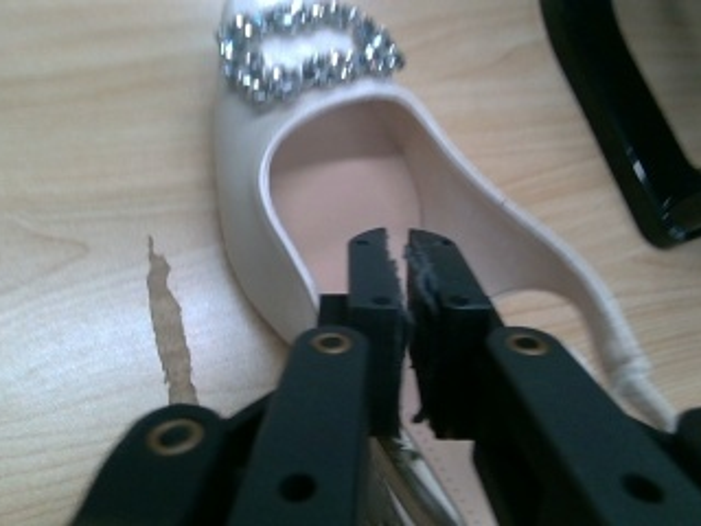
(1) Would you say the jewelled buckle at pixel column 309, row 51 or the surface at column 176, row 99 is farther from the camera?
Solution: The surface at column 176, row 99
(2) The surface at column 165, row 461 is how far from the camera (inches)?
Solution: About 2.1 in
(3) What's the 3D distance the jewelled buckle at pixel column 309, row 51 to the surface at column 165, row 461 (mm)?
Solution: About 132 mm
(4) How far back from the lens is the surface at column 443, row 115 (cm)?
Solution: About 21.4 cm
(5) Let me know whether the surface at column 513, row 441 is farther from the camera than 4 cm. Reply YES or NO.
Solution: YES
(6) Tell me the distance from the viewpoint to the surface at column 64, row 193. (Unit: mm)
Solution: About 157 mm
